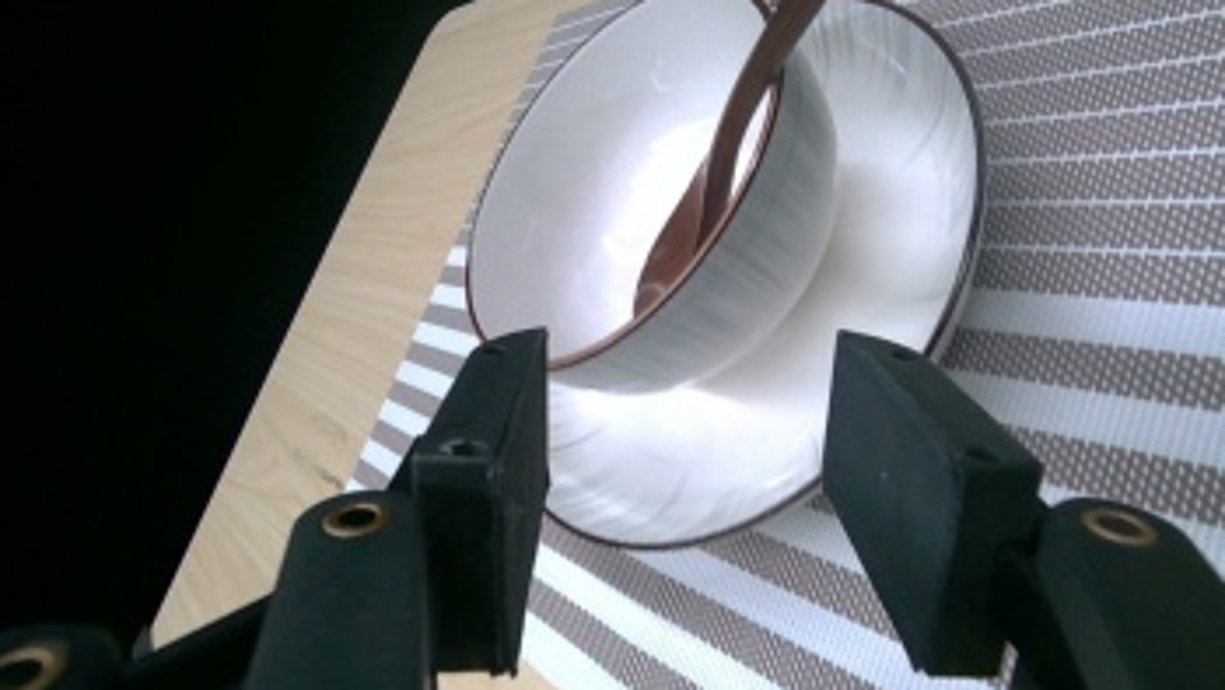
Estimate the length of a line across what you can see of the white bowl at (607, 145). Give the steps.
True size: about 10.2 cm
Edges: (566, 379), (765, 16)
Size in pixels = sqrt((765 - 566)^2 + (379 - 16)^2) = 414 px
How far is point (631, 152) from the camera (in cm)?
24.9
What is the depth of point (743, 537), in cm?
21.9
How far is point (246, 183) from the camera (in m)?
1.05
